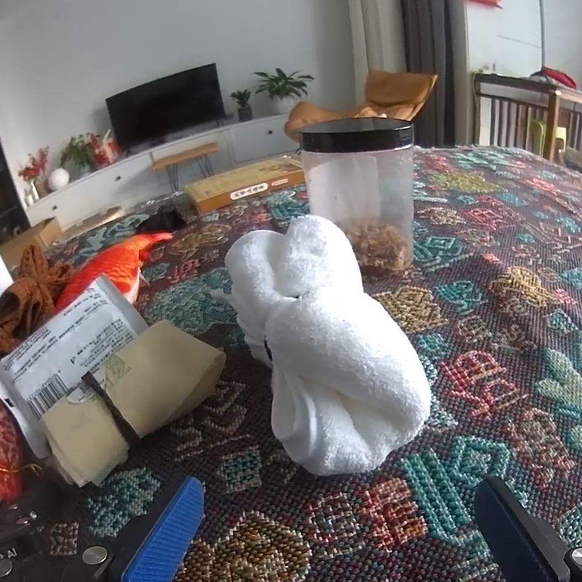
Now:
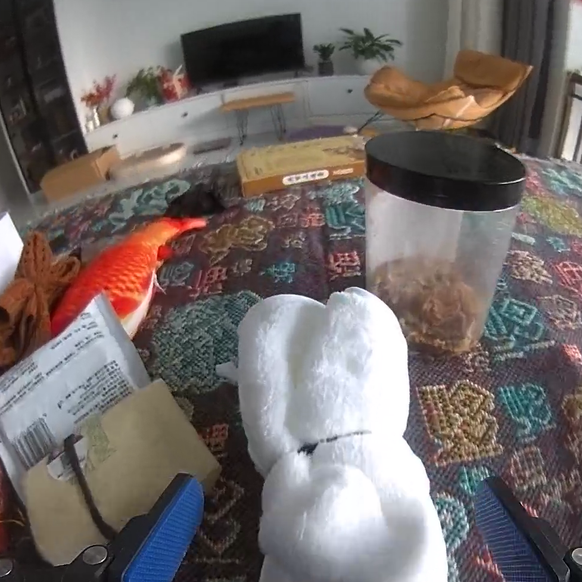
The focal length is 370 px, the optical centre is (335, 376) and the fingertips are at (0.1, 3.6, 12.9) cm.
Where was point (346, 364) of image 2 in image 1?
[309, 251]
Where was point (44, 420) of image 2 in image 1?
[58, 375]
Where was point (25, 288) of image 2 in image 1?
[30, 284]
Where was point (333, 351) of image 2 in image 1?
[299, 245]
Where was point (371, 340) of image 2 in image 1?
[324, 236]
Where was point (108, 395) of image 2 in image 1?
[116, 345]
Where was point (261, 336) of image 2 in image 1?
[245, 249]
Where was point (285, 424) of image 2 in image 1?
[273, 288]
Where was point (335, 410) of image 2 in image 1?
[307, 272]
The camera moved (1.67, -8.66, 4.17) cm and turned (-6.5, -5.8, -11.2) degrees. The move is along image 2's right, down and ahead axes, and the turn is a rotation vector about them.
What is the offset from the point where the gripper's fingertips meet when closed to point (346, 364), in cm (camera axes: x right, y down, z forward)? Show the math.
Same point in image 1: (309, 251)
Lens distortion: small
With the camera's turn undone = (309, 251) rotated by (6.5, 5.8, 11.2) degrees = (376, 203)
Parallax in y = 203 - 364 = -161 px
Pixels from centre = 203 - 376 = -173 px
Depth = (focal length × move down - pixels from centre × move ahead) / parallax = (370 × (-8.66) - (-173) × 4.17) / (-161) = (-3204.2 - (-721.41)) / (-161) = -2482.79 / (-161) = 15.4 cm
Right of the camera = (x - centre x) × depth / focal length = (346 - 335) × 15.4 / 370 = 0.5 cm
Down from the camera = (y - centre y) × depth / focal length = (364 - 376) × 15.4 / 370 = -0.5 cm
Offset = (right, down, depth) - fingertips = (0.5, -0.5, 15.4) - (0.1, 3.6, 12.9) = (0.4, -4.1, 2.5) cm
Between the fingers? no
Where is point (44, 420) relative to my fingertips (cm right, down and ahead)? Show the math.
Same point in image 1: (58, 375)
Lens distortion: too large to triangulate
Depth by eye ≈ 17.6 cm
Right of the camera ≈ -18.2 cm
Down from the camera ≈ 2.7 cm
Offset = (right, down, depth) - fingertips = (-18.2, 2.7, 17.6) - (0.1, 3.6, 12.9) = (-18.3, -0.9, 4.7) cm
Between the fingers? no
